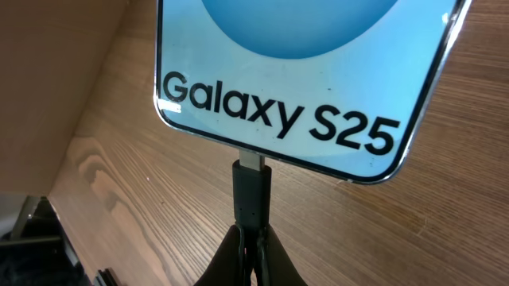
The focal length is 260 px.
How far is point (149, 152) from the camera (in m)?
0.505
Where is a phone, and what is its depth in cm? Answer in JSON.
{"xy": [296, 79], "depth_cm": 5.7}
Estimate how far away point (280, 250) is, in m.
0.072
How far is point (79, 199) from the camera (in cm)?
63.0
